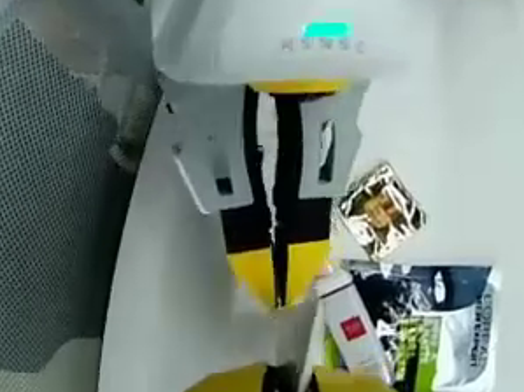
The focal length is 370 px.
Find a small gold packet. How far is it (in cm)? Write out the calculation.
Pixel: (379, 207)
Edges: (356, 180), (402, 242)
Size in pixels = sqrt((402 - 356)^2 + (242 - 180)^2) = 77 px
Actual size ≈ 6.3 cm
Depth = focal length * actual size / size in pixels = 370 * 6.3 / 77 = 30.3 cm
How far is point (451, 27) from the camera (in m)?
0.356
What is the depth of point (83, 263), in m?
0.373
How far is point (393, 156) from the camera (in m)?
0.308
